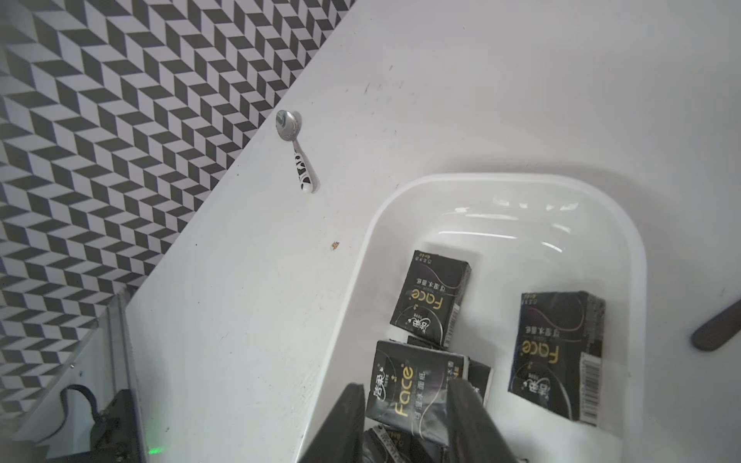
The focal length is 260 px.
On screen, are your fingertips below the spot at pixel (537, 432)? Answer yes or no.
No.

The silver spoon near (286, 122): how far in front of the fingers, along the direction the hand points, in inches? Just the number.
15.0

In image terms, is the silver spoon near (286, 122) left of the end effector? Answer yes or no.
Yes.

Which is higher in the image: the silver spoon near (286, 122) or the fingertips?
The silver spoon near (286, 122).

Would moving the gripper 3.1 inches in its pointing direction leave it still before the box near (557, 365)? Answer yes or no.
No.

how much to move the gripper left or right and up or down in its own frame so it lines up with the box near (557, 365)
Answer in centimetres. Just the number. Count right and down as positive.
(9.5, 3.8)

